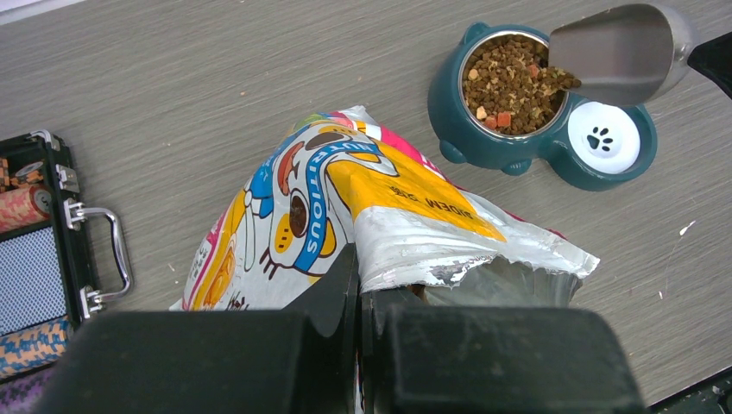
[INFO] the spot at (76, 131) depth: 437 mm
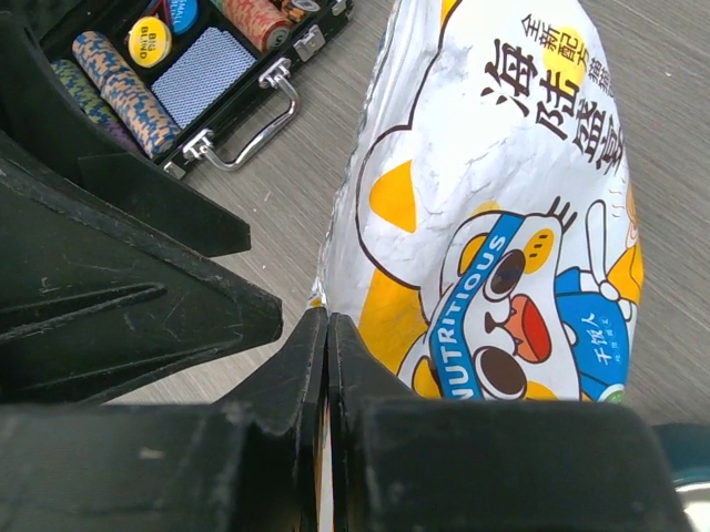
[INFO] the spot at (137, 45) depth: 489 mm
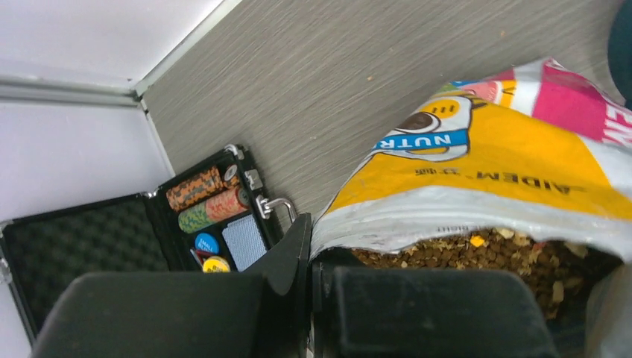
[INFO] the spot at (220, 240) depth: 528 mm
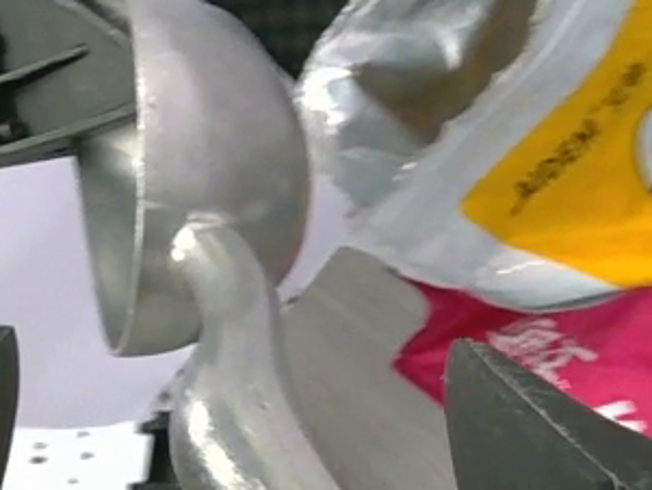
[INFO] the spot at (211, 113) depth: 185 mm
